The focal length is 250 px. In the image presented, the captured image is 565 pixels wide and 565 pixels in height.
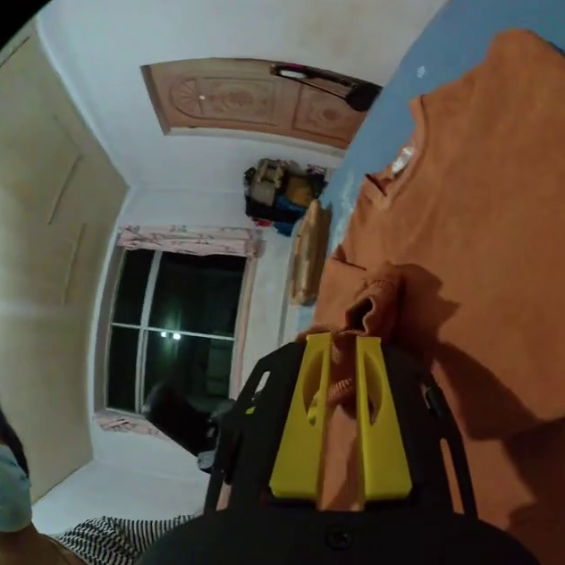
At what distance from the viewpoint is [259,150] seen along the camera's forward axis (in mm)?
3052

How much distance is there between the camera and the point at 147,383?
11.841 feet

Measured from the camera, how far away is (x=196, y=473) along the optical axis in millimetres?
2920

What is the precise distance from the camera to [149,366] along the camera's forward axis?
3.703 meters

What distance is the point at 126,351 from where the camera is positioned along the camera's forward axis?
371.2 centimetres

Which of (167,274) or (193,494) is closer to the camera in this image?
(193,494)

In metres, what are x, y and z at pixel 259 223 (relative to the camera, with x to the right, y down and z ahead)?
(-0.357, -0.885, 3.839)

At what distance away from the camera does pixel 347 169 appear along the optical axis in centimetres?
83.2

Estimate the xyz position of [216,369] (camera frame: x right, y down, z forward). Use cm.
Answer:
(-107.0, 130.0, 373.7)

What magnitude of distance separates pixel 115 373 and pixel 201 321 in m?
1.785

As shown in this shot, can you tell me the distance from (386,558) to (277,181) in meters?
3.323

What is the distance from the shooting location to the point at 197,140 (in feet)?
9.569

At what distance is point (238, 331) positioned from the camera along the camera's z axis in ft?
12.008

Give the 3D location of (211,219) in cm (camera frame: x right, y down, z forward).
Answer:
(-109.9, -98.2, 385.3)

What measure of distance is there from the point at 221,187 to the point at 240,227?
714mm

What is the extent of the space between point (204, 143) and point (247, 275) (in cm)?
192.3

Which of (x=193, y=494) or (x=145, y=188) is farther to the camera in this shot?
(x=145, y=188)

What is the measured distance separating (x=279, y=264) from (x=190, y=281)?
56.90 inches

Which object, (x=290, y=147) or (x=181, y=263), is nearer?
(x=290, y=147)

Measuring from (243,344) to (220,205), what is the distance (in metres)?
2.146

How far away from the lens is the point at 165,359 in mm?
3746
